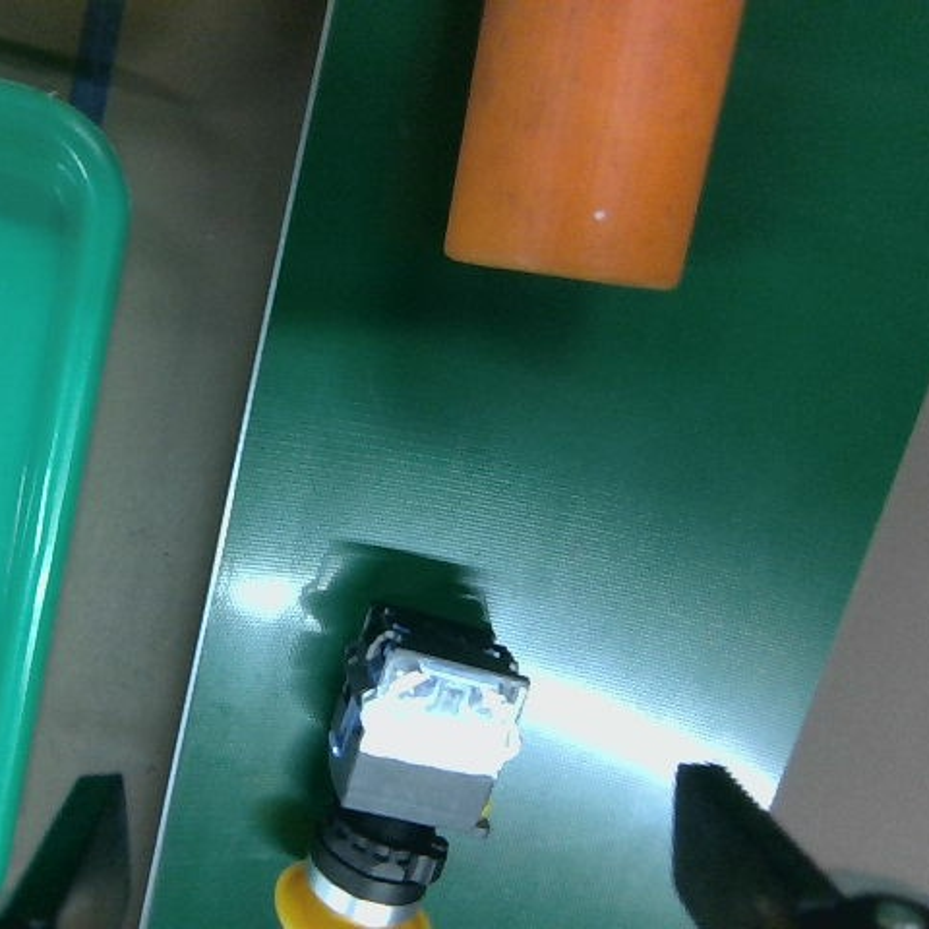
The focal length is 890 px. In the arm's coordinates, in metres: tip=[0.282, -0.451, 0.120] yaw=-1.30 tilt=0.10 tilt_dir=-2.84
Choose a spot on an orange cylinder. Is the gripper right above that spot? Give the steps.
Orange cylinder: at (597, 95)
Going straight down, the gripper lands at: (384, 716)
Error right in the picture ~ 0.034 m
Error up in the picture ~ 0.119 m
Picture right, in the arm's axes = (cos(yaw), sin(yaw)) = (cos(-1.30), sin(-1.30)) = (0.267, -0.964)
Picture up, in the arm's axes = (-sin(yaw), cos(yaw)) = (0.964, 0.267)
Move = error right * picture right + error up * picture up = 0.034 * (0.267, -0.964) + 0.119 * (0.964, 0.267) = (0.124, -0.001) m
Target = tip + move = (0.282, -0.451) + (0.124, -0.001) = (0.406, -0.452) m
Length of the move = sqrt(0.124**2 + (-0.001)**2) = 0.124 m
Lined up (within 0.02 m)? 0.124 >= 0.02, so no
